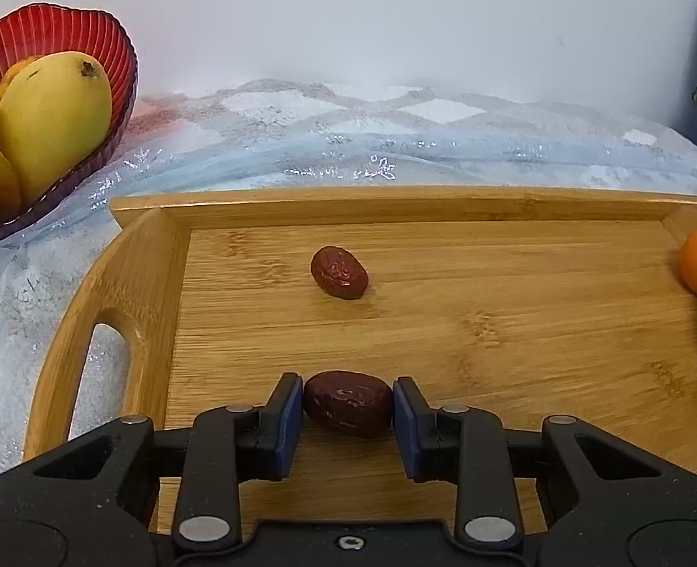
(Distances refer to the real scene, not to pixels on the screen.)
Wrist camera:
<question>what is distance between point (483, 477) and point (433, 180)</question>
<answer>Approximately 10.0 inches</answer>
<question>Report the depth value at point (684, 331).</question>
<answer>Approximately 8.2 inches</answer>
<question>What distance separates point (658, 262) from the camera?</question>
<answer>Approximately 9.8 inches</answer>
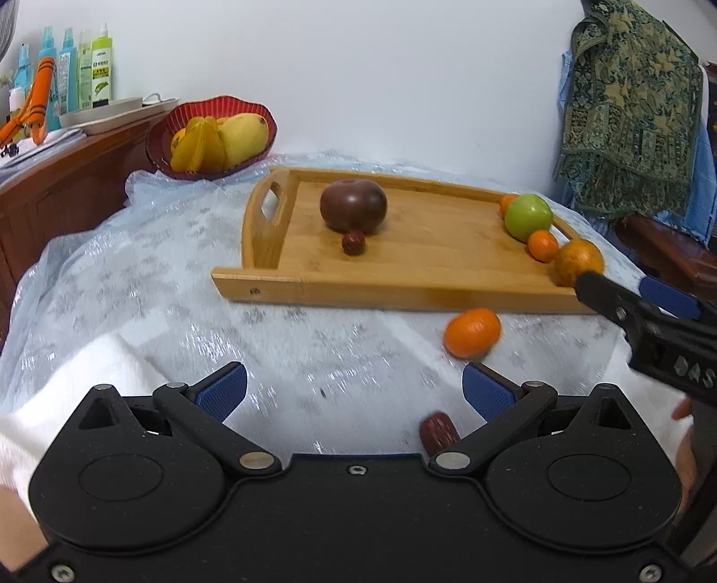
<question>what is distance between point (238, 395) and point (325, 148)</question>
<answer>Approximately 27.0 inches</answer>
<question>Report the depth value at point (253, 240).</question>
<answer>Approximately 9.9 inches</answer>
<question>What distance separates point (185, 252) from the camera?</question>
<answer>Approximately 11.4 inches</answer>
